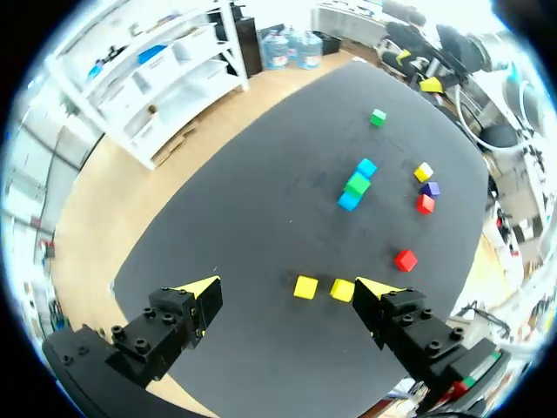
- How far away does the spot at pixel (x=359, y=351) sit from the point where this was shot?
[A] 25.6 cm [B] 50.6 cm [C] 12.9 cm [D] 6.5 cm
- [A]
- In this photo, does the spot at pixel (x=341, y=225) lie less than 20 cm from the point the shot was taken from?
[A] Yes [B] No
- [B]
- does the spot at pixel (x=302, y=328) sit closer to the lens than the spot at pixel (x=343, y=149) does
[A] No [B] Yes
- [B]
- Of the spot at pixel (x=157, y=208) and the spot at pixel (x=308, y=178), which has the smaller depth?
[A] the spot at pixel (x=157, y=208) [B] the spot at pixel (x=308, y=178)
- [B]
